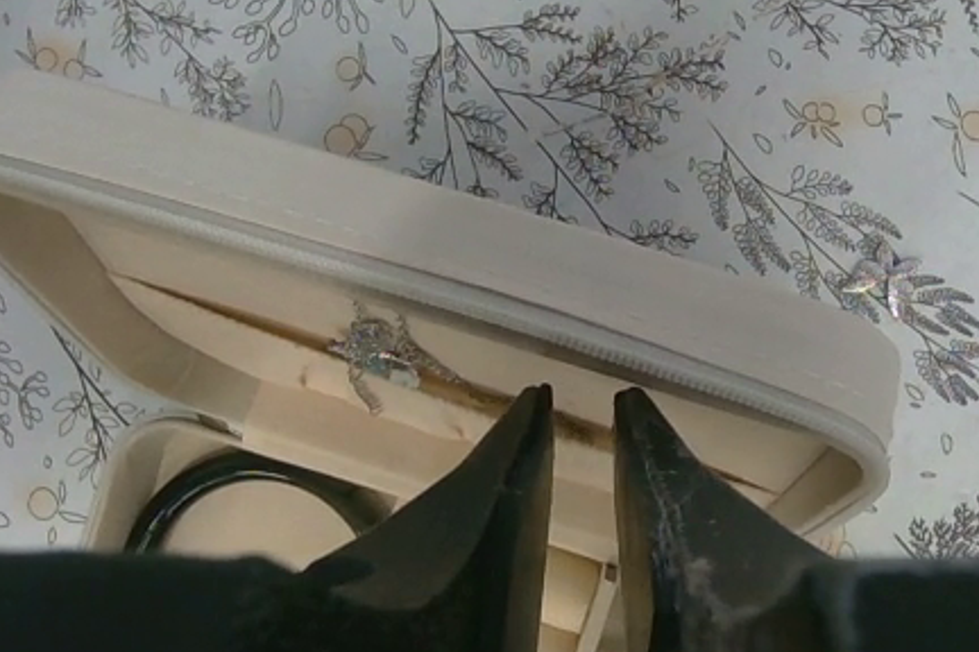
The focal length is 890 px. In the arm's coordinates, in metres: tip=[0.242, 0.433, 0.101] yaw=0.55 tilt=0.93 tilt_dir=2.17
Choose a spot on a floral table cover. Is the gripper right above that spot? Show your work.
Floral table cover: pixel (905, 32)
Going straight down, the gripper lands at: (590, 402)
Offset right in the picture ≈ 0.080 m
Offset up in the picture ≈ 0.094 m
Picture right, in the arm's axes = (cos(yaw), sin(yaw)) = (cos(0.55), sin(0.55)) = (0.853, 0.523)
Picture up, in the arm's axes = (-sin(yaw), cos(yaw)) = (-0.523, 0.853)
Move = offset right × picture right + offset up × picture up = 0.080 × (0.853, 0.523) + 0.094 × (-0.523, 0.853) = (0.019, 0.122) m
Target = tip + move = (0.242, 0.433) + (0.019, 0.122) = (0.261, 0.555) m
Distance to move = √(0.019² + 0.122²) = 0.123 m
Lined up (within 0.02 m)? 0.123 ≥ 0.02, so no
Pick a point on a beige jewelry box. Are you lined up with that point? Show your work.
Beige jewelry box: pixel (422, 304)
Going straight down, the gripper lands at: (590, 402)
Offset right in the picture ≈ -0.021 m
Offset up in the picture ≈ 0.016 m
Picture right, in the arm's axes = (cos(yaw), sin(yaw)) = (cos(0.55), sin(0.55)) = (0.853, 0.523)
Picture up, in the arm's axes = (-sin(yaw), cos(yaw)) = (-0.523, 0.853)
Move = offset right × picture right + offset up × picture up = -0.021 × (0.853, 0.523) + 0.016 × (-0.523, 0.853) = (-0.026, 0.003) m
Target = tip + move = (0.242, 0.433) + (-0.026, 0.003) = (0.216, 0.436) m
Distance to move = √((-0.026)² + 0.003²) = 0.026 m
Lined up (within 0.02 m)? 0.026 ≥ 0.02, so no
